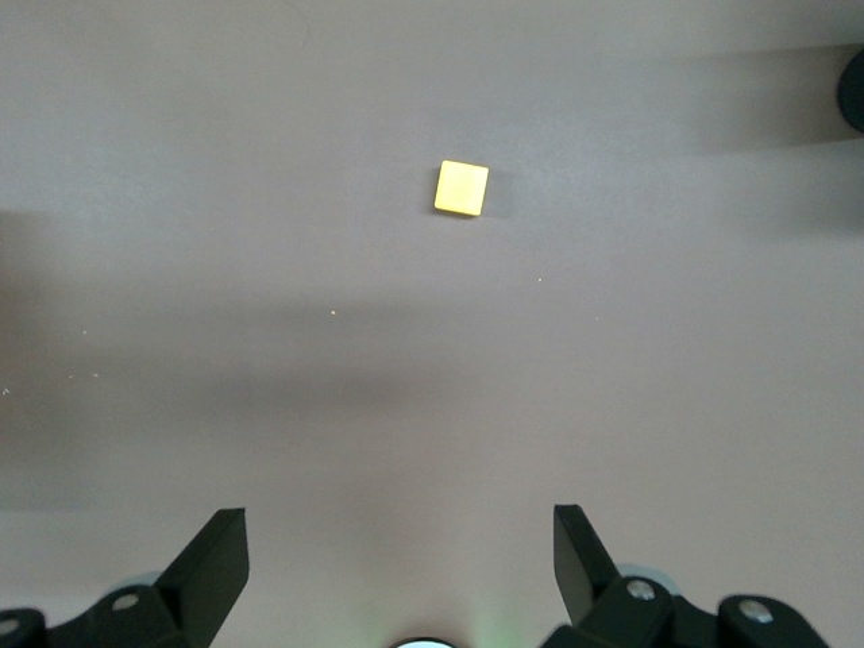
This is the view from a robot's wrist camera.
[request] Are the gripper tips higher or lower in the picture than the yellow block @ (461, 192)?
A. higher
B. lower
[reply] B
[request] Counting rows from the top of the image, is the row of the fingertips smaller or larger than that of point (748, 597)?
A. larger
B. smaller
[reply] B
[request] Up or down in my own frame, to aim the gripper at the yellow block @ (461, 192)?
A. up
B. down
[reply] A
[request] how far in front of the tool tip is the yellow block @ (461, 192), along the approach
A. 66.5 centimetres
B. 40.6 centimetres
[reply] B
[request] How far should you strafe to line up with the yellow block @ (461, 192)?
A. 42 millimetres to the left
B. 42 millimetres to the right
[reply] B
